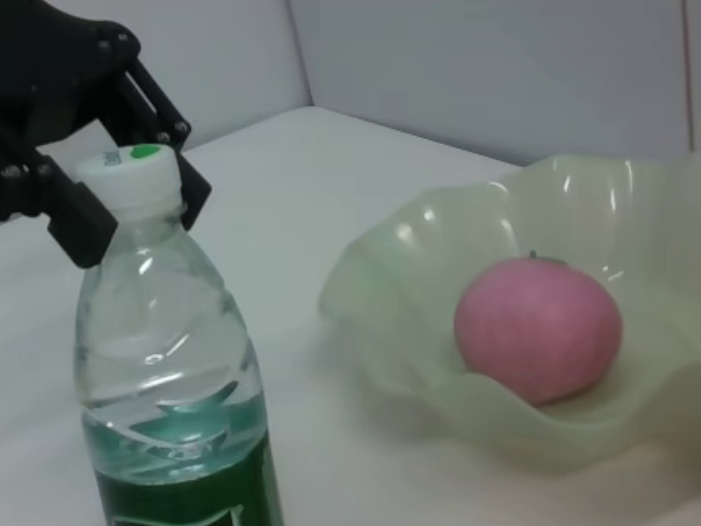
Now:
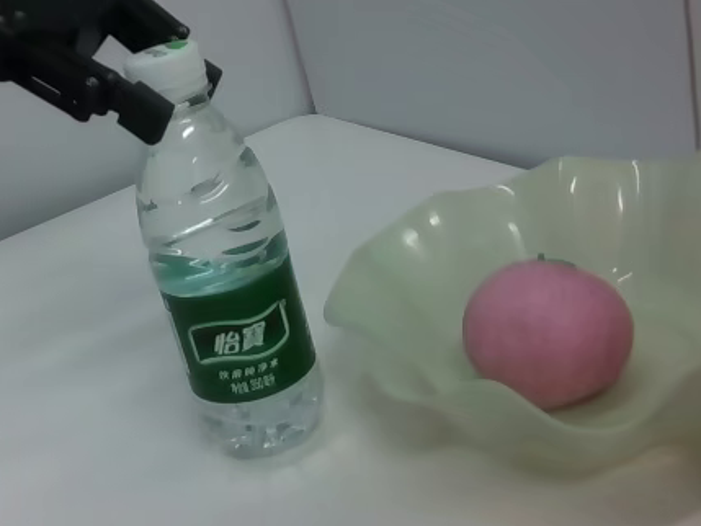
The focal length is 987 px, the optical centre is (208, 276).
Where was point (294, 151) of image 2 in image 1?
[291, 143]
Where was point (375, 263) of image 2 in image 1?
[369, 257]
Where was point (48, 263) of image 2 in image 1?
[43, 251]
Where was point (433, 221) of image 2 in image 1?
[428, 216]
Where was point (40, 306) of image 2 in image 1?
[34, 293]
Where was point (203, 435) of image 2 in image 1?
hidden
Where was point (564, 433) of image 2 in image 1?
[552, 428]
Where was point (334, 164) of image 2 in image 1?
[330, 157]
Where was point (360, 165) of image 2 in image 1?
[356, 159]
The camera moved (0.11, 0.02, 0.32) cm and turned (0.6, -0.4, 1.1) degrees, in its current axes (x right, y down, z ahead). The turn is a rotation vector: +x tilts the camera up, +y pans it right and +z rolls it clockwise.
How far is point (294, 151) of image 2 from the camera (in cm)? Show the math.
In image 1: (291, 143)
Lens distortion: small
Corrected for the turn = (291, 143) rotated by (-0.6, 0.4, -1.1) degrees = (295, 152)
Parallax in x = 295 - 294 = 1 px, too small to triangulate
Depth ~ 82.3 cm
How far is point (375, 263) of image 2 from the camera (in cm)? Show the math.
In image 1: (369, 257)
Lens distortion: small
Corrected for the turn = (369, 257) rotated by (-0.6, 0.4, -1.1) degrees = (376, 264)
Parallax in x = 376 - 375 = 1 px, too small to triangulate
Depth ~ 48.3 cm
